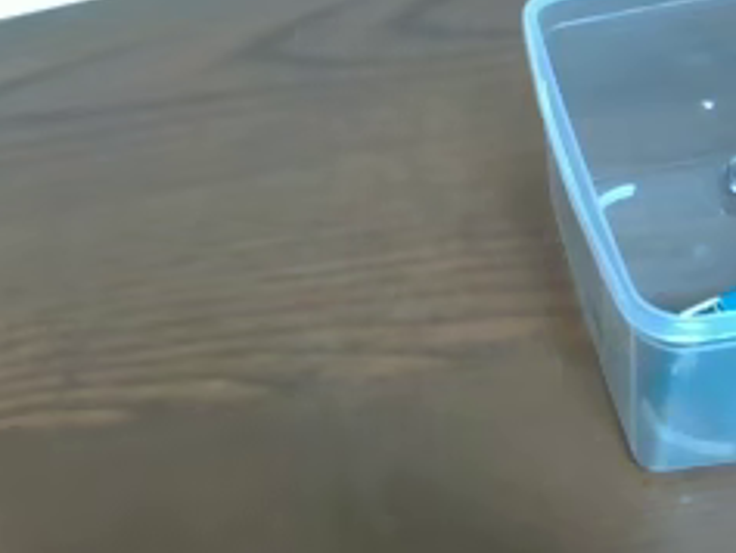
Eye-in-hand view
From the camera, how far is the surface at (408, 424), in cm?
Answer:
around 40.7 cm
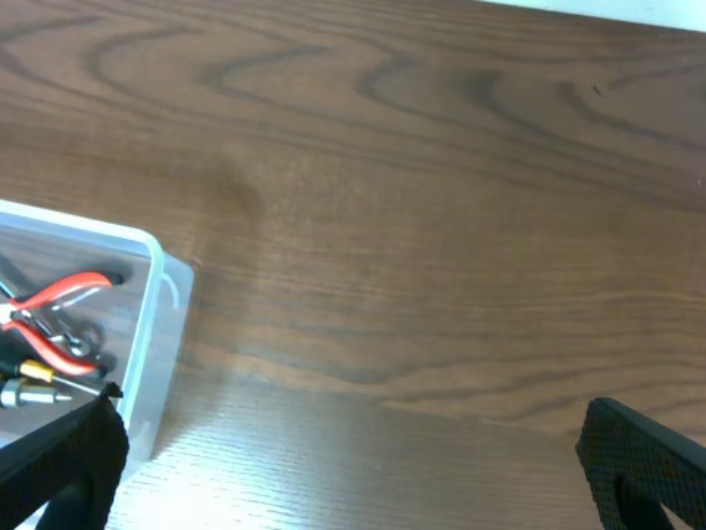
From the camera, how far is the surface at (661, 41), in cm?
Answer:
around 40.6 cm
